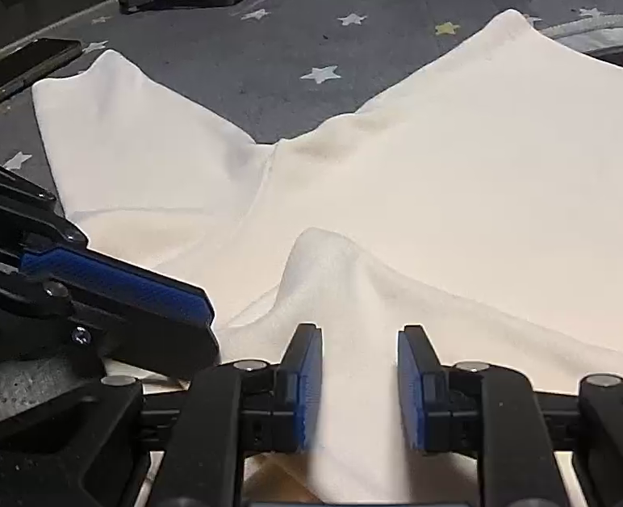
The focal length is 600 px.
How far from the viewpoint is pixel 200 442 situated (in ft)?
0.25

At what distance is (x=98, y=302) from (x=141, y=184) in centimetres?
14.6

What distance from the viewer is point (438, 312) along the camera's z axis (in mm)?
179

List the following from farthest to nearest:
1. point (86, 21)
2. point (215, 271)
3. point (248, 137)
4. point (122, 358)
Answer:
point (86, 21) > point (248, 137) > point (215, 271) > point (122, 358)

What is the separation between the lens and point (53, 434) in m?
0.08

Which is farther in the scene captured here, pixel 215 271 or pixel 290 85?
pixel 290 85

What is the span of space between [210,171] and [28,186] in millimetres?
110

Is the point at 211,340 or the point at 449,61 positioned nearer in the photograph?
the point at 211,340

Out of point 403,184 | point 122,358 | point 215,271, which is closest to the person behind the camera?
point 122,358

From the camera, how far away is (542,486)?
62 mm

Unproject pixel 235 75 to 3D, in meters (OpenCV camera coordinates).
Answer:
(-0.051, -0.116, 0.380)

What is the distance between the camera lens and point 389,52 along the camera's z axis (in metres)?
0.38

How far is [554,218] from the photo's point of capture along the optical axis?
22.6 centimetres

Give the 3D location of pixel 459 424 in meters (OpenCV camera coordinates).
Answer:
(0.024, 0.029, 0.095)

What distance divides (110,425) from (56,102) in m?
0.35

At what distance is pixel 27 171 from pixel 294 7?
0.871 ft

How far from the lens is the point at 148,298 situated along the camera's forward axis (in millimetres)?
162

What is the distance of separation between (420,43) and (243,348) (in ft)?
0.92

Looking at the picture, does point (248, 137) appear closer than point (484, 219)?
No

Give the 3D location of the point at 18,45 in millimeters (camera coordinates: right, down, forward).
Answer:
(-299, -201, 529)

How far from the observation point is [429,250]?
22.3cm

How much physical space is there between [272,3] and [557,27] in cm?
24.4

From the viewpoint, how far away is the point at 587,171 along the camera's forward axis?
24.5 cm
